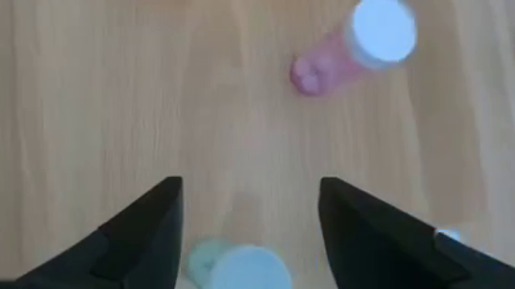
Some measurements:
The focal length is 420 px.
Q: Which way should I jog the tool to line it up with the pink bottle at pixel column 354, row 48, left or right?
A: right
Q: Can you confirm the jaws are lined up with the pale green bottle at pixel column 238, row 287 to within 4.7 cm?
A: yep
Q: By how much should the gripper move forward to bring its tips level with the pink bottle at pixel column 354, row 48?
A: around 5.9 cm
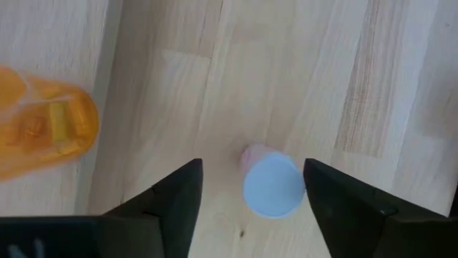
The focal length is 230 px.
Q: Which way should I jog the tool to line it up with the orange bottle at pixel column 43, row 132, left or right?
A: left
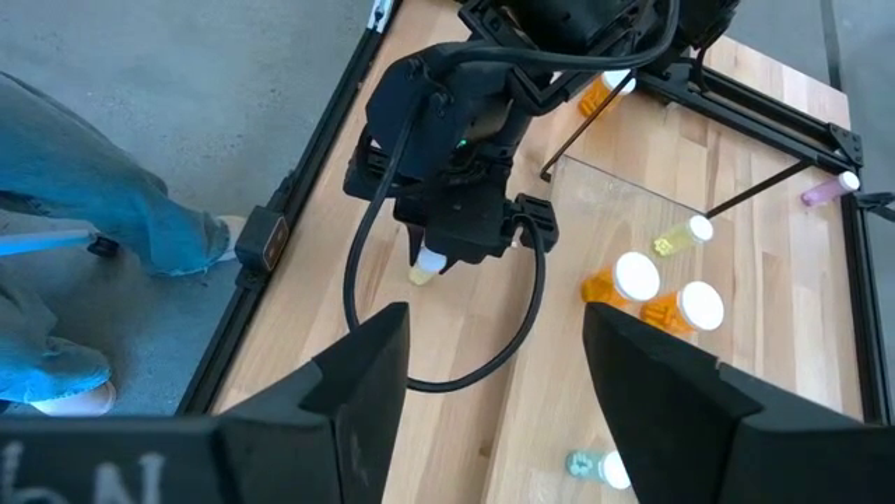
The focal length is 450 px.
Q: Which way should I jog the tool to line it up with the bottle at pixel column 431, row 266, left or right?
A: left
